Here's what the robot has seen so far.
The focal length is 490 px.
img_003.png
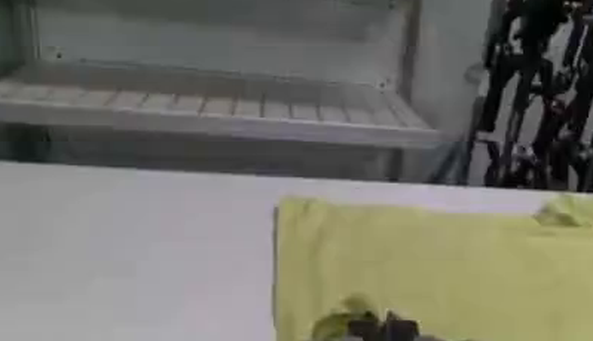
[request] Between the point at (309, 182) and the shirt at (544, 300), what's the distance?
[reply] 262 millimeters
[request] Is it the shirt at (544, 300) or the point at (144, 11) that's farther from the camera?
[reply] the point at (144, 11)
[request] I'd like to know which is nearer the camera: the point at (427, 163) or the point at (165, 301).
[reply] the point at (165, 301)
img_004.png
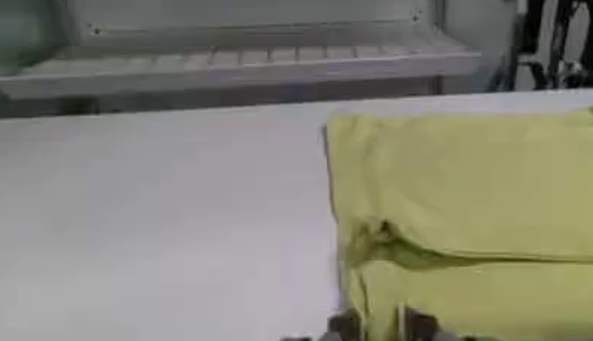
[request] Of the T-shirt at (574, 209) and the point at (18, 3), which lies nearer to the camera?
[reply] the T-shirt at (574, 209)
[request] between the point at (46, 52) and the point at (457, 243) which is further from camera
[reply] the point at (46, 52)
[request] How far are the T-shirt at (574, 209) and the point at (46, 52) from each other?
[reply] 1158 millimeters
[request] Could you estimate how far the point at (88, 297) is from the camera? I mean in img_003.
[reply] 316 millimeters
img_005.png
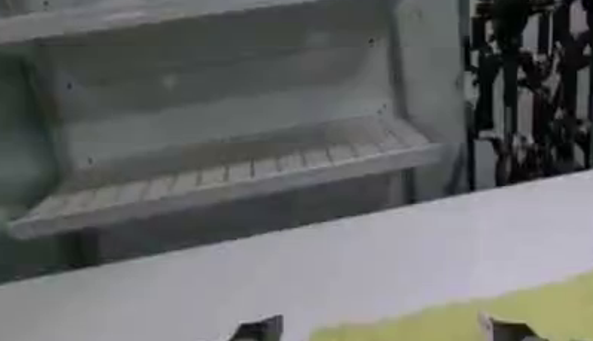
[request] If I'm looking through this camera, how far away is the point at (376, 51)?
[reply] 1357 millimeters
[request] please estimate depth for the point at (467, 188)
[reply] 995 millimeters
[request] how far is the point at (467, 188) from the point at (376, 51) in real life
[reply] 529 millimeters
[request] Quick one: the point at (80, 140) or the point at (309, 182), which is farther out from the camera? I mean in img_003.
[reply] the point at (80, 140)
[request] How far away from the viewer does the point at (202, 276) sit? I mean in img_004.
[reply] 271 millimeters
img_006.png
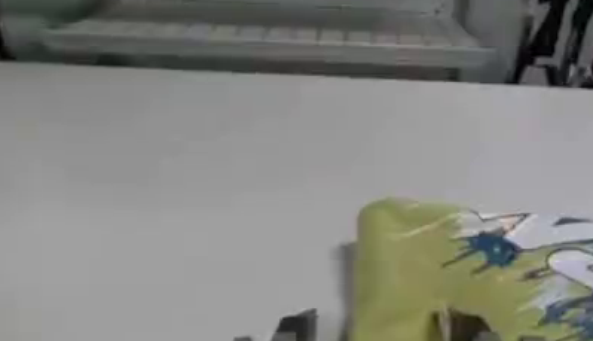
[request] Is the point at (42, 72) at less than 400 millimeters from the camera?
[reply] no
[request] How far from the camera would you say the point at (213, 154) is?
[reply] 398 millimeters
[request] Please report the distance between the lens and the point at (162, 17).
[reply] 1181 millimeters
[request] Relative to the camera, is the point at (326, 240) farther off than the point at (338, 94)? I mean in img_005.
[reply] no
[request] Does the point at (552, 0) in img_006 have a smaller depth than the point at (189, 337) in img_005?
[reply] no
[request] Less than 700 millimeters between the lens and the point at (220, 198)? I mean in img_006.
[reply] yes
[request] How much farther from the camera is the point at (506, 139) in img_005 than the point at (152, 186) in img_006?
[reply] 819 millimeters
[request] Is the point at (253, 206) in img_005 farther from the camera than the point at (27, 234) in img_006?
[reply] yes
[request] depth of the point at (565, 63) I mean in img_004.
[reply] 1041 millimeters
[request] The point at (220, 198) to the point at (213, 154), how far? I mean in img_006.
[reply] 73 millimeters
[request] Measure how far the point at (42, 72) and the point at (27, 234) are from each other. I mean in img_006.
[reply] 347 millimeters
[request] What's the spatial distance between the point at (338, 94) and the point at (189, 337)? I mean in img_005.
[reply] 1045 millimeters
